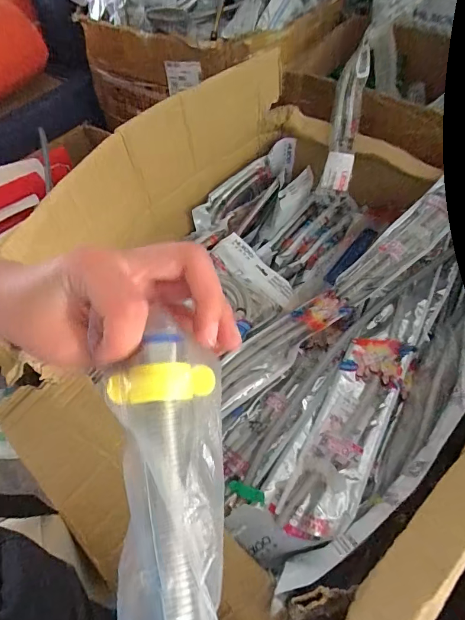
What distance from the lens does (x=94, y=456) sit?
43.9cm

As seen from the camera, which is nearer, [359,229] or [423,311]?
[423,311]

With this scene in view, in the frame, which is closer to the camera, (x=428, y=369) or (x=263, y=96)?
(x=428, y=369)

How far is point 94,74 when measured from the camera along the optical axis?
946 millimetres

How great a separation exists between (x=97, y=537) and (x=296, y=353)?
349 mm

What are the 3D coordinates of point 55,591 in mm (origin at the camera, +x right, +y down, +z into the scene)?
(-106, 168, 229)

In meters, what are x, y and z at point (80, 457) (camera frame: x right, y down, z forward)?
(-0.175, 0.170, 0.441)

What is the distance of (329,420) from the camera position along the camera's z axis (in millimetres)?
519

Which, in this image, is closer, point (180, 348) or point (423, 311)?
point (180, 348)

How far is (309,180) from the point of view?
817 mm

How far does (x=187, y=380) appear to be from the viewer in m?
0.174

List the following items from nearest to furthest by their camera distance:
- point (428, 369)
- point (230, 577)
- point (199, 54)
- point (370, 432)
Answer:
point (230, 577) < point (370, 432) < point (428, 369) < point (199, 54)

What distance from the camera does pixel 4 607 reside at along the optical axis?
21.4 centimetres

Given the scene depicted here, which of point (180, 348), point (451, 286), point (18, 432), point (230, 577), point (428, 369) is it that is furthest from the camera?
point (451, 286)

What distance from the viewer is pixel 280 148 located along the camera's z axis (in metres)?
0.791

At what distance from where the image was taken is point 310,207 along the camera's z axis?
838mm

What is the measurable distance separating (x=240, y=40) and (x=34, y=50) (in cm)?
65.2

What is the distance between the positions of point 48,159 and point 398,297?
32.15 inches

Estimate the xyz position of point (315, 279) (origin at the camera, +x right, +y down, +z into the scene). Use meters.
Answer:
(0.147, -0.054, 0.678)

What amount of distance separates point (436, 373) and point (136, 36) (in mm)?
850

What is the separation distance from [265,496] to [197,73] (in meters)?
0.769

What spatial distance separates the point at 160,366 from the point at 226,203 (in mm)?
624

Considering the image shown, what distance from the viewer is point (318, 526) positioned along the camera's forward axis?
0.432m
